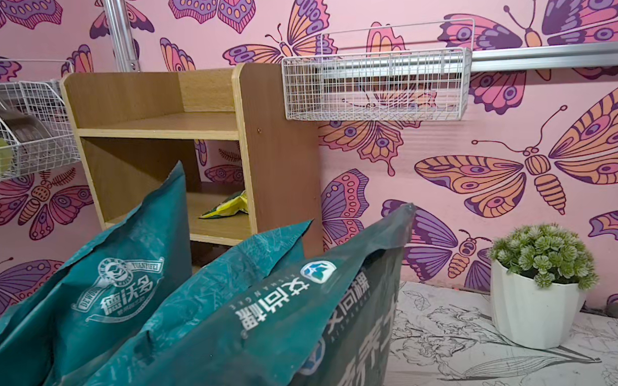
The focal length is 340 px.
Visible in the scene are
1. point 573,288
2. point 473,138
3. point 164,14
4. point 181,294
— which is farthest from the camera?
point 164,14

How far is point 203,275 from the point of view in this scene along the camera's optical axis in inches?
9.83

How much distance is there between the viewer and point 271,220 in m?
0.538

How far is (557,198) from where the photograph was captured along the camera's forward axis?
0.584 metres

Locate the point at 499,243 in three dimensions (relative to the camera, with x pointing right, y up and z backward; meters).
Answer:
(0.297, -0.074, -0.508)

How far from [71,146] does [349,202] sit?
52.9 centimetres

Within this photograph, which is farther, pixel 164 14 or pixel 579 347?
pixel 164 14

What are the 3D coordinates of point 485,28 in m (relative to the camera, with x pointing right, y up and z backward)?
(0.296, 0.253, -0.579)

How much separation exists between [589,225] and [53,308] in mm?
749

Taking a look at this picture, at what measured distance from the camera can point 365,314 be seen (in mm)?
162

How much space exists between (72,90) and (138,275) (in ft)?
1.397

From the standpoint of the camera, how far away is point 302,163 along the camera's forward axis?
644 millimetres

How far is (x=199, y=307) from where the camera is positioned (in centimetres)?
22.7

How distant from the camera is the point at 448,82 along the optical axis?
61.6 centimetres

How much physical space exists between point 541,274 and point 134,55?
3.174 ft

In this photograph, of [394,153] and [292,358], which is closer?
[292,358]

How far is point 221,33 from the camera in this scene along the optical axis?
0.793m

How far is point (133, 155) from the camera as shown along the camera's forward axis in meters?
0.670

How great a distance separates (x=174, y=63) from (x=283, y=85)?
0.440 meters

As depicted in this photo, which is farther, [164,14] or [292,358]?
[164,14]

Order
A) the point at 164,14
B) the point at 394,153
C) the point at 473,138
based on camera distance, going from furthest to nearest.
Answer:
the point at 164,14 > the point at 394,153 > the point at 473,138

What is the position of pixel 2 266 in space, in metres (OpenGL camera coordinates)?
(-0.584, -0.135, -0.684)

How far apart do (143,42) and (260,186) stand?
599 millimetres
